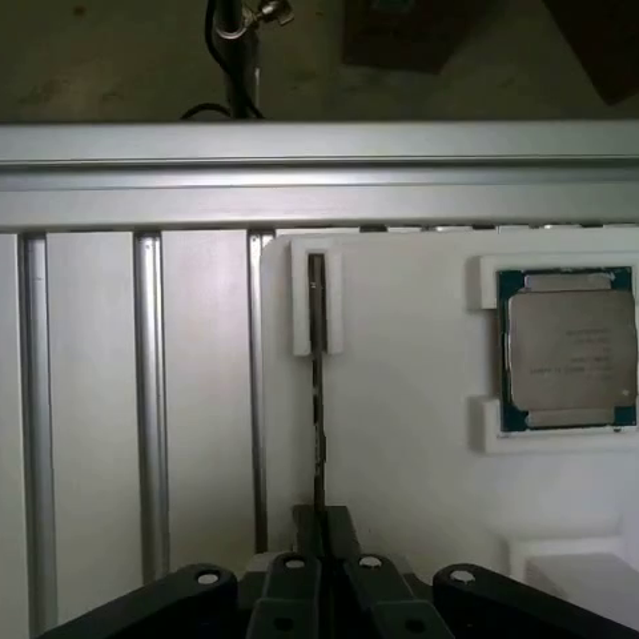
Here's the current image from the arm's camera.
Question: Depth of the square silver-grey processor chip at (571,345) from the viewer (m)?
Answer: 0.167 meters.

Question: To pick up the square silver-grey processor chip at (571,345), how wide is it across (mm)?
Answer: 43 millimeters.

